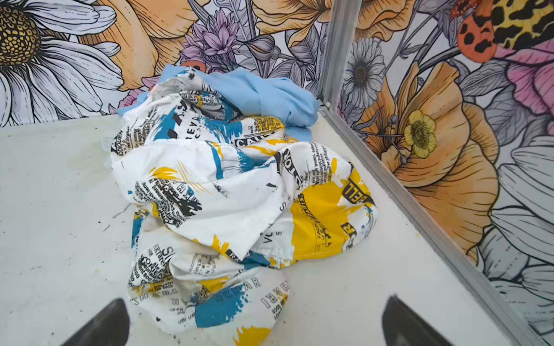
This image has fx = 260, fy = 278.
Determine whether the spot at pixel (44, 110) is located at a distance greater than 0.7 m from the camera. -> No.
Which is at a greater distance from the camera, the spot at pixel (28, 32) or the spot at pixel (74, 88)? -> The spot at pixel (74, 88).
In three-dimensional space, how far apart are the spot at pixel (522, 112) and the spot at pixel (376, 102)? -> 0.216 m.
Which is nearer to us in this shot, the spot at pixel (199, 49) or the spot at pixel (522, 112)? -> The spot at pixel (522, 112).
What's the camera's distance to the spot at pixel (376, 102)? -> 0.474 m.
